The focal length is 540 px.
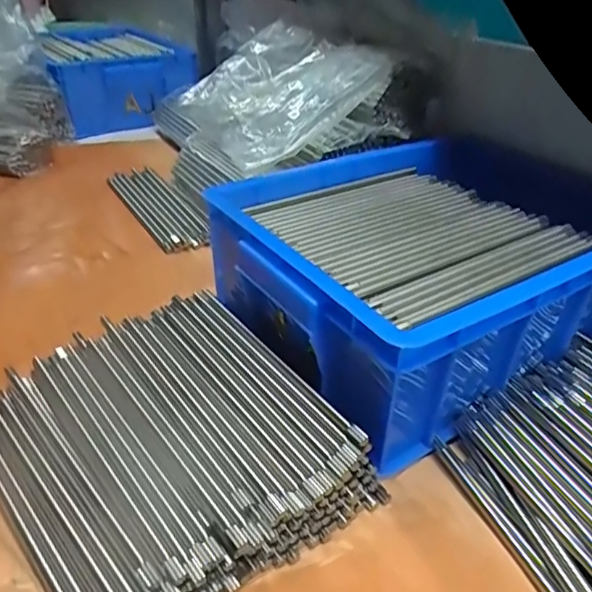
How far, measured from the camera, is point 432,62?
60.0 centimetres

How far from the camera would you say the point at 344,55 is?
2.065 feet

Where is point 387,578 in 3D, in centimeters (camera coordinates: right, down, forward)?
(5.3, 16.3, 31.3)

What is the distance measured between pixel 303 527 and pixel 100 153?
2.411 ft

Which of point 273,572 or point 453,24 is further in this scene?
point 453,24

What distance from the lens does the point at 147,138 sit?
0.97 m

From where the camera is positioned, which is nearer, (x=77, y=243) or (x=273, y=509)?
(x=273, y=509)

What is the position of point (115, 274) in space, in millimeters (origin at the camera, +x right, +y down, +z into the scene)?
(-211, -25, 636)

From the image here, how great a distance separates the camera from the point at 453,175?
63.8cm

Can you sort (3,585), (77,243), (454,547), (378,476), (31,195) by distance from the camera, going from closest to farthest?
(3,585) < (454,547) < (378,476) < (77,243) < (31,195)

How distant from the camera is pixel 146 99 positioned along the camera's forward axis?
98.7cm

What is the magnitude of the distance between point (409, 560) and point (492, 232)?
0.29 m

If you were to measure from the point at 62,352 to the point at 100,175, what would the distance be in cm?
46.5

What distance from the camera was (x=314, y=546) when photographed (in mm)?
338

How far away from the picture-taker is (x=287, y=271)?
0.38 m

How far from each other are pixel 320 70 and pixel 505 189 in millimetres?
267

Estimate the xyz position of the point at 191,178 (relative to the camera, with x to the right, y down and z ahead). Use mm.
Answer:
(-150, -168, 779)

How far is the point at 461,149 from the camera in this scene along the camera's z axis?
627 millimetres

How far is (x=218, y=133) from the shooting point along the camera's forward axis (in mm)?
648

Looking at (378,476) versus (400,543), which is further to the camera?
(378,476)

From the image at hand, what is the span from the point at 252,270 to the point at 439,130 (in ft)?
1.07

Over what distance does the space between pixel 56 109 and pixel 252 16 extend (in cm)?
37.4

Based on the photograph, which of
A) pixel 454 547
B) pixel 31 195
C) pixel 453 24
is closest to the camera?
pixel 454 547
